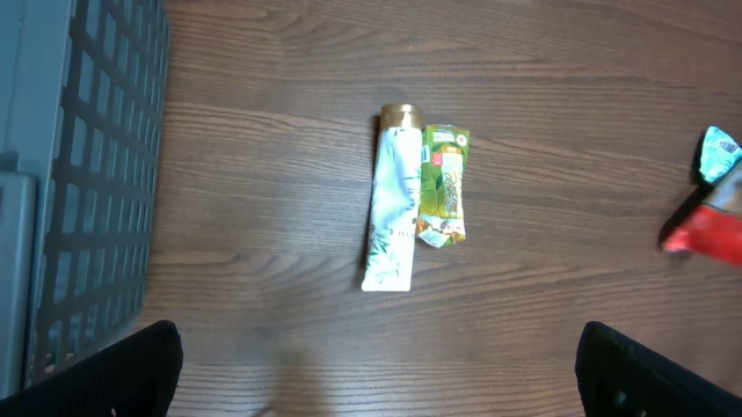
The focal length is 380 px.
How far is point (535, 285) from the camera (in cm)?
49.1
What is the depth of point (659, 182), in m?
0.545
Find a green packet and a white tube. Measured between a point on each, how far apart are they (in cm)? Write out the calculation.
Green packet: pixel (442, 232), depth ≈ 41.9 cm
White tube: pixel (395, 197), depth ≈ 42.1 cm
Difference across the image ≈ 6.4 cm
Depth difference = 42.1 - 41.9 = 0.2 cm
Distance = sqrt(difference across the image^2 + depth difference^2) = sqrt(6.4^2 + 0.2^2) = 6.4 cm
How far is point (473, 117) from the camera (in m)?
0.488
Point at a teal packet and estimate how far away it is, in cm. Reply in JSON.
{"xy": [720, 148], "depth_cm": 54.6}
